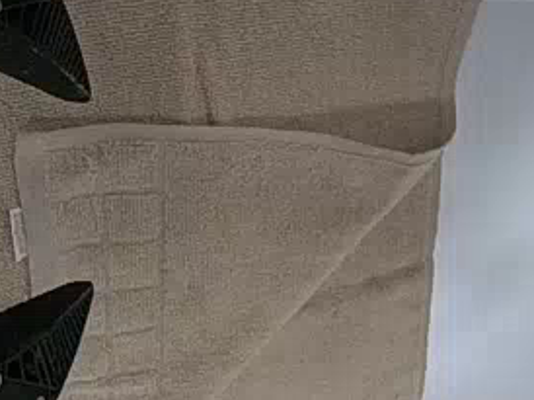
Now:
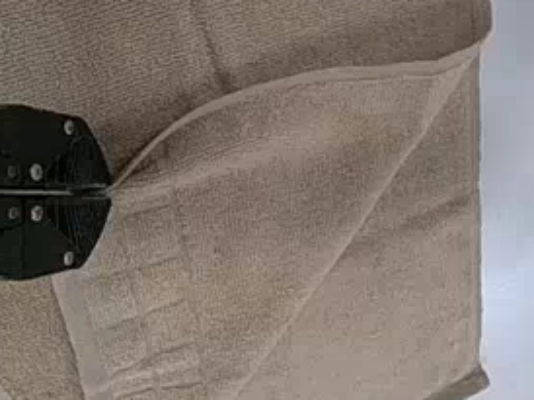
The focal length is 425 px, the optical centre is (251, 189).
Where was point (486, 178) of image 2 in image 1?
[441, 249]
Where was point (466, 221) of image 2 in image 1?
[419, 285]
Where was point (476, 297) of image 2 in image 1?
[423, 355]
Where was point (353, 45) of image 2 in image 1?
[334, 126]
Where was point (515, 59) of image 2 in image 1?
[476, 149]
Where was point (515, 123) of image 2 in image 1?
[472, 204]
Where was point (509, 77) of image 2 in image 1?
[470, 163]
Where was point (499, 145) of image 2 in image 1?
[456, 221]
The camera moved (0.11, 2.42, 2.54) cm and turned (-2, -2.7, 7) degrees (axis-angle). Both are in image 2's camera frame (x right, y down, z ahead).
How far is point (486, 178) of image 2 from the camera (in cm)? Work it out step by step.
In image 1: (441, 249)
Lens distortion: small
Corrected for the turn = (441, 249) rotated by (2, 2.7, -7) degrees = (470, 210)
Disparity in y = 210 - 178 = 32 px
Pixels from centre = 210 - 189 = 21 px
Depth = (focal length × move down - pixels from centre × move ahead) / disparity = (425 × 2.42 - 21 × 2.54) / 32 = (1028.5 - 53.34) / 32 = 975.16 / 32 = 30.5 cm
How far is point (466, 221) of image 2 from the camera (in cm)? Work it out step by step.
In image 1: (419, 285)
Lens distortion: small
Corrected for the turn = (419, 285) rotated by (2, 2.7, -7) degrees = (451, 249)
Disparity in y = 249 - 221 = 28 px
Pixels from centre = 249 - 189 = 60 px
Depth = (focal length × move down - pixels from centre × move ahead) / disparity = (425 × 2.42 - 60 × 2.54) / 28 = (1028.5 - 152.4) / 28 = 876.1 / 28 = 31.3 cm
